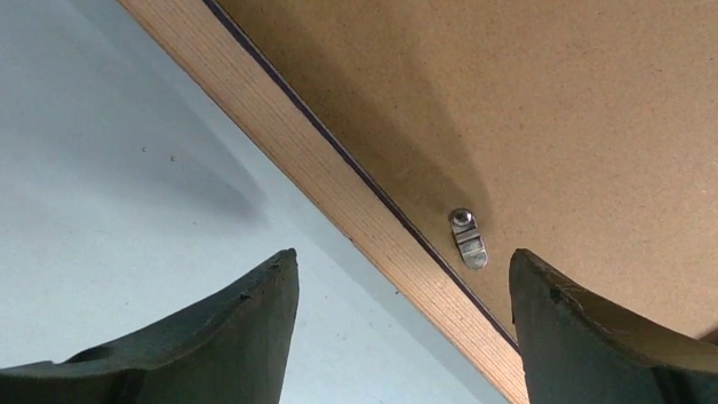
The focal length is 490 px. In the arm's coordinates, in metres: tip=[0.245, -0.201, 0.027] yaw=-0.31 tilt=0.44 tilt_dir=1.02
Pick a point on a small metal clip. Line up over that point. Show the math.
Small metal clip: pixel (470, 243)
Spot straight below the gripper: (402, 258)
Error right in the image ≈ 0.024 m
Error up in the image ≈ -0.003 m
Image right, in the arm's axes = (cos(yaw), sin(yaw)) = (cos(-0.31), sin(-0.31)) = (0.952, -0.305)
Image up, in the arm's axes = (-sin(yaw), cos(yaw)) = (0.305, 0.952)
Move = error right × image right + error up × image up = 0.024 × (0.952, -0.305) + (-0.003) × (0.305, 0.952) = (0.022, -0.010) m
New position = tip + move = (0.245, -0.201) + (0.022, -0.010) = (0.267, -0.211) m
Distance to move = √(0.022² + (-0.010)²) = 0.024 m
Lined up already (within 0.02 m)? 0.024 ≥ 0.02, so no
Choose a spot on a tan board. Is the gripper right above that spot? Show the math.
Tan board: pixel (608, 82)
Spot straight below the gripper: (402, 258)
Error right in the image ≈ 0.063 m
Error up in the image ≈ 0.050 m
Image right, in the arm's axes = (cos(yaw), sin(yaw)) = (cos(-0.31), sin(-0.31)) = (0.952, -0.305)
Image up, in the arm's axes = (-sin(yaw), cos(yaw)) = (0.305, 0.952)
Move = error right × image right + error up × image up = 0.063 × (0.952, -0.305) + 0.050 × (0.305, 0.952) = (0.075, 0.028) m
New position = tip + move = (0.245, -0.201) + (0.075, 0.028) = (0.320, -0.173) m
Distance to move = √(0.075² + 0.028²) = 0.080 m
Lined up (within 0.02 m)? 0.080 ≥ 0.02, so no
